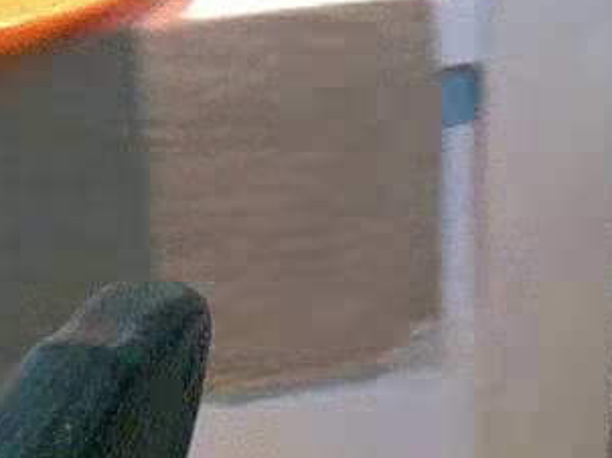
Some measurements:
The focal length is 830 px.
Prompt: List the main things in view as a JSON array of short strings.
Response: ["dark green rounded tip", "brown panel-like surface", "dark grey area", "pale vertical strip", "small blue patch", "orange edge", "pale surface"]

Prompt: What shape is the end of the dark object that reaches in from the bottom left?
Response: It has a blunt, rounded end.

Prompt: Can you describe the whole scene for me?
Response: This is a blurry close-up dominated by a flat brown surface, with a darker grey area beside it on the left and pale surfaces below and to the right. A dark, blunt tip, probably a gripper finger, pokes in from the lower left. Something orange shows in the top left corner, and a small blue patch sits on a pale strip towards the right.

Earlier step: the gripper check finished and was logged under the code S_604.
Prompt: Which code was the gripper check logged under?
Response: It was logged under S_604.

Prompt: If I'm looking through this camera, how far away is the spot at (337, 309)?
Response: 40.8 cm

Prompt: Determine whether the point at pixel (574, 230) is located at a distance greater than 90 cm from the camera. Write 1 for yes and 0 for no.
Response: 0

